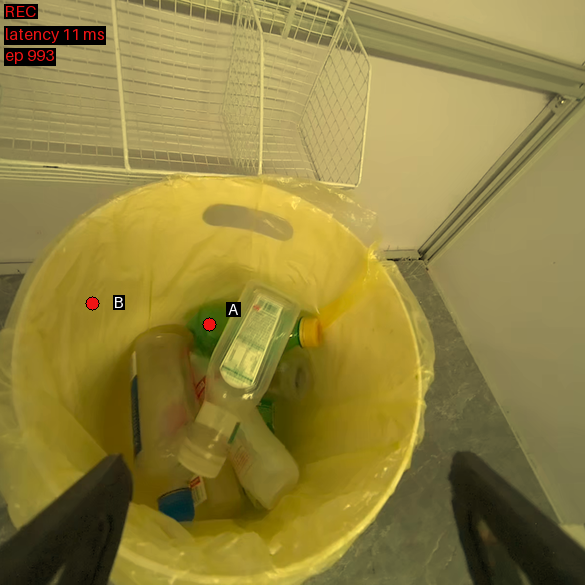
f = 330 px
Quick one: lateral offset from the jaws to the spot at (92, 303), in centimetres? Centering the tool tip on the spot at (92, 303) calls for a sideways translation of 15.3 centimeters to the left.
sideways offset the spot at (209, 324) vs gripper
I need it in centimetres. The lateral offset of the spot at (209, 324) from the gripper fingertips is 7.8 centimeters to the left.
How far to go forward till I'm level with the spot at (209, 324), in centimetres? Only counting the approach direction, the spot at (209, 324) is forward of the fingertip plane by 25.1 centimeters.
